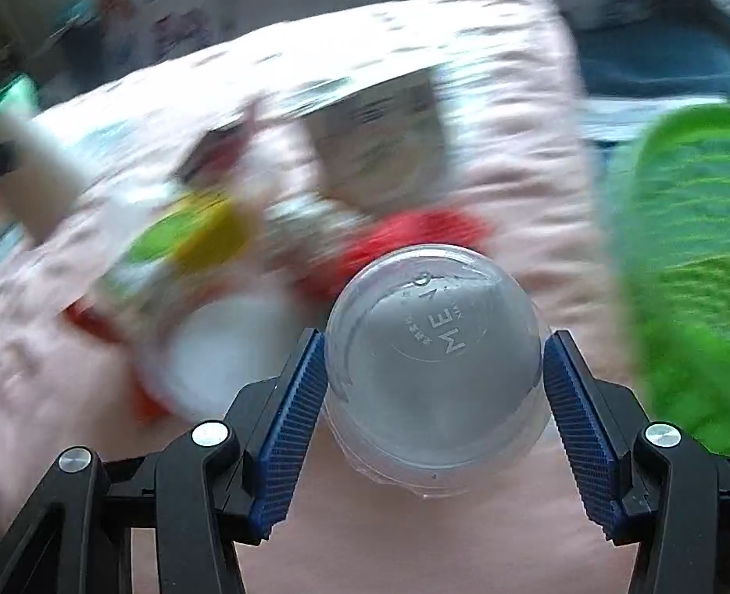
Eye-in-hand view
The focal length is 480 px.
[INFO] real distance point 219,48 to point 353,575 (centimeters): 70
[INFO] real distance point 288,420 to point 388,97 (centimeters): 26
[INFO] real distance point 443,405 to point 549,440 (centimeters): 10
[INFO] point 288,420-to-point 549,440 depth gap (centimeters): 10
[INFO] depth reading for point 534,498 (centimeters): 18
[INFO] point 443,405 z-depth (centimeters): 12
